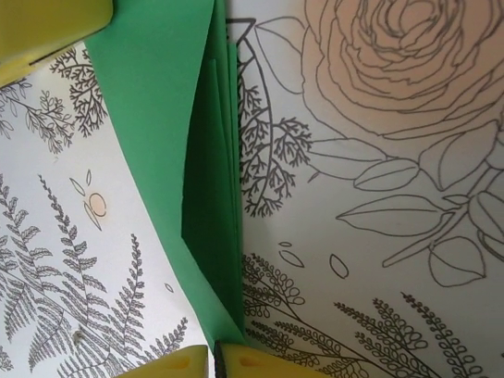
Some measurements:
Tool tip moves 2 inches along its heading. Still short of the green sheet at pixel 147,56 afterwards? no
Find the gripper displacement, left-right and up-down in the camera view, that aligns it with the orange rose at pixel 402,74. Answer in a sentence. The alignment correction needed for the orange rose at pixel 402,74 in the end effector's frame is 1.2 inches to the right and 2.7 inches up.
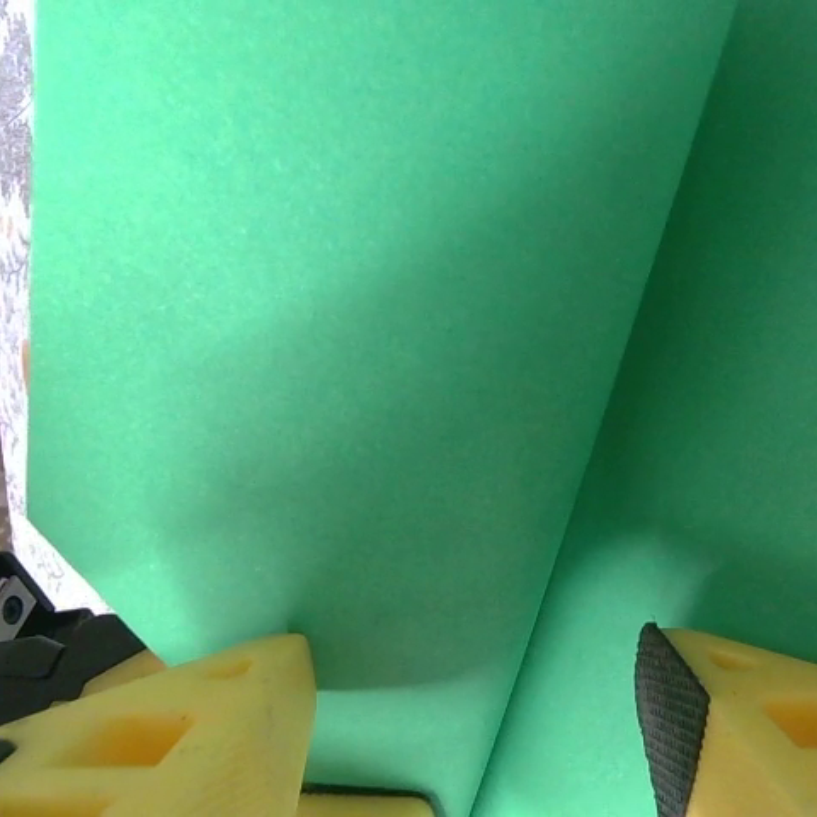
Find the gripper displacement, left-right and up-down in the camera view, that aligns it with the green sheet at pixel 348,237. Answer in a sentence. The alignment correction needed for the green sheet at pixel 348,237 in the end effector's frame is 0.6 inches to the left and 2.3 inches up.
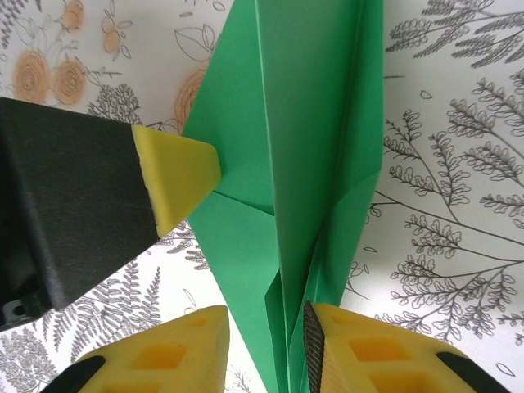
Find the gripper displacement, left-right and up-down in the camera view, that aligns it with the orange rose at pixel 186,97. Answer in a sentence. The alignment correction needed for the orange rose at pixel 186,97 in the end effector's frame is 1.5 inches to the left and 1.9 inches up.
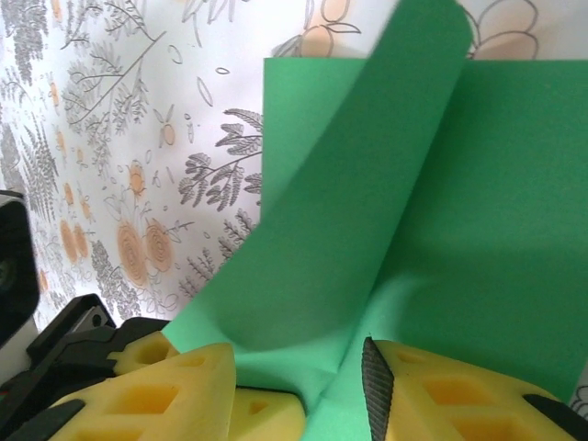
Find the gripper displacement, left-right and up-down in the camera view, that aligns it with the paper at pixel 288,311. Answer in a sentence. The alignment correction needed for the paper at pixel 288,311 in the end effector's frame is 0.1 inches to the left and 0.3 inches up.
